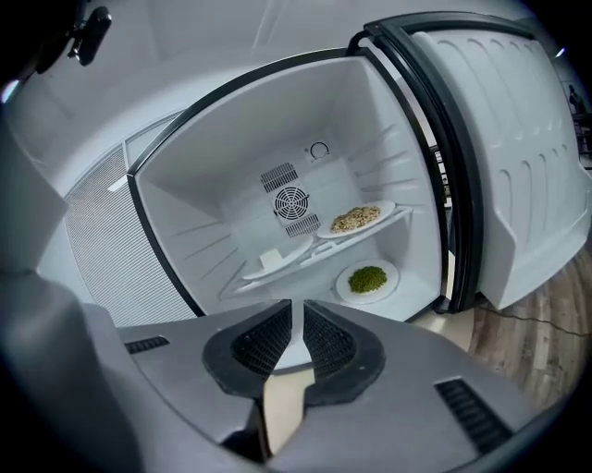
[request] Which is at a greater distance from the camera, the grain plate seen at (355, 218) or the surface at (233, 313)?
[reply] the grain plate seen at (355, 218)
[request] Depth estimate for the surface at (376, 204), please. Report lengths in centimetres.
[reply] 24.4 cm
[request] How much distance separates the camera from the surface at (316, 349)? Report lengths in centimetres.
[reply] 8.3 cm
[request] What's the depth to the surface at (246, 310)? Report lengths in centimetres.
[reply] 8.3 cm
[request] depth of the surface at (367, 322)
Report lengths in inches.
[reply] 2.6 in
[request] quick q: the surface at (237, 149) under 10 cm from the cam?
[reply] no
